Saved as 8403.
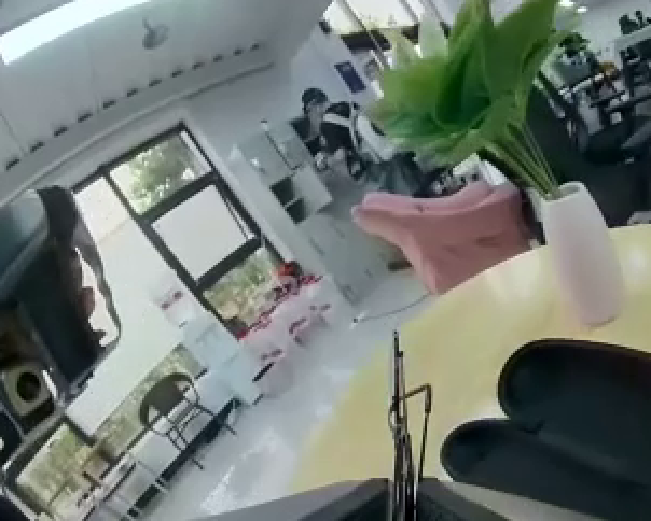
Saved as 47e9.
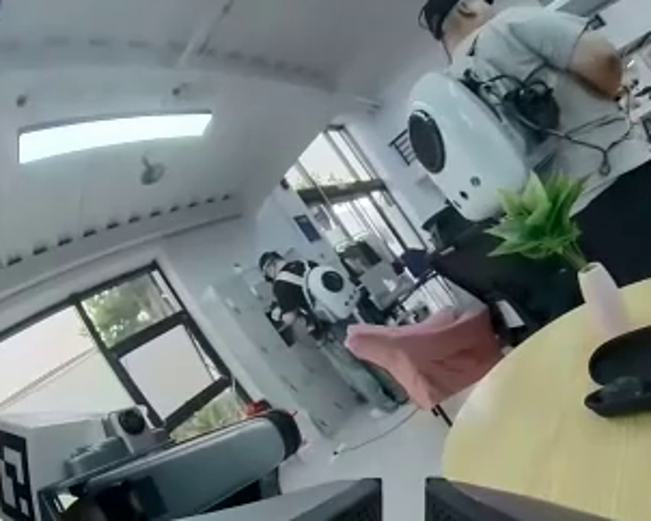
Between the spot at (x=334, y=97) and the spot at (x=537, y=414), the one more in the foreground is the spot at (x=537, y=414).
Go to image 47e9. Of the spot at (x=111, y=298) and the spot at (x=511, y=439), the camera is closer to the spot at (x=511, y=439).
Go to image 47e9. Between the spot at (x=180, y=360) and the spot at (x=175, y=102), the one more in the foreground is the spot at (x=175, y=102).
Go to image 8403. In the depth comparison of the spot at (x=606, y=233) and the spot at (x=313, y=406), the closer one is the spot at (x=606, y=233).
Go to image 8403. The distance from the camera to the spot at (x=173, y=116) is 3.21 metres.
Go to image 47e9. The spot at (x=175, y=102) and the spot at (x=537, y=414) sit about 2.75 metres from each other.
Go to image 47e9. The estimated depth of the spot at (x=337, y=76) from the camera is 3.10 metres.
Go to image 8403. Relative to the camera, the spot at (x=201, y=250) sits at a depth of 3.34 metres.
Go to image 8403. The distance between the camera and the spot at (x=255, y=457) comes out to 1.98 metres.
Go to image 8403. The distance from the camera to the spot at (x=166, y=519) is 1.93 metres.
